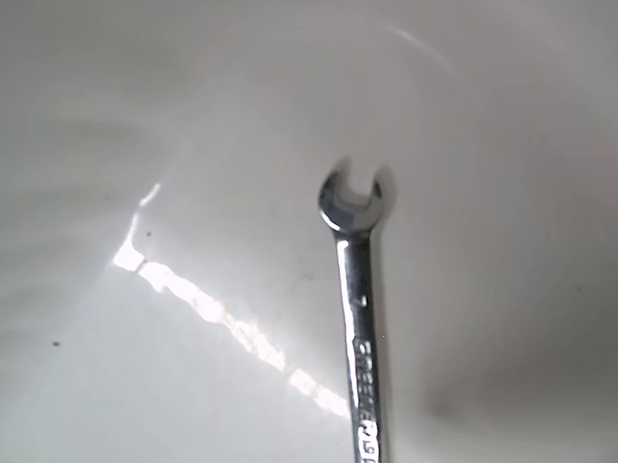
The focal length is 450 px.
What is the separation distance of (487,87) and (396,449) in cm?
8.8

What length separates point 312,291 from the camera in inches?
4.36

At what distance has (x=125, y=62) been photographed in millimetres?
105

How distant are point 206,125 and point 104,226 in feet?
0.12

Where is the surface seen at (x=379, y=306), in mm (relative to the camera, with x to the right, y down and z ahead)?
(18, 18, 109)

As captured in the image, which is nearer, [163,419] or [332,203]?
[332,203]

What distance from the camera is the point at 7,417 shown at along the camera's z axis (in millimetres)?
136

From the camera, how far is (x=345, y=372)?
0.376 ft

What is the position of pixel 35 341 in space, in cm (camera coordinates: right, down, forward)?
(-7.3, 2.9, 12.7)

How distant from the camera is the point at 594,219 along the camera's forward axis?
93 millimetres

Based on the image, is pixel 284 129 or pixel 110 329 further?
pixel 110 329

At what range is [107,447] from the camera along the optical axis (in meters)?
0.13

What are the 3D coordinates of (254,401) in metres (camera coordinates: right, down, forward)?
(-0.015, 0.044, 0.121)

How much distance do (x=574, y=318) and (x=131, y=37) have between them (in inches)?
4.50

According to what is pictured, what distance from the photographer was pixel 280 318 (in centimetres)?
11.4

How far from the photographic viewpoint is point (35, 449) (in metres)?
0.14

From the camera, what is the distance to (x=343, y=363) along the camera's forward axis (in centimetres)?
11.4

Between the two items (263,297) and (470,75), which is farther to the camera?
(263,297)

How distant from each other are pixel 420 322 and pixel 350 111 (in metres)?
0.05

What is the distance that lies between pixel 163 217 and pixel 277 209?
0.03 m

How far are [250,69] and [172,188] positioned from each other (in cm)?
3.1
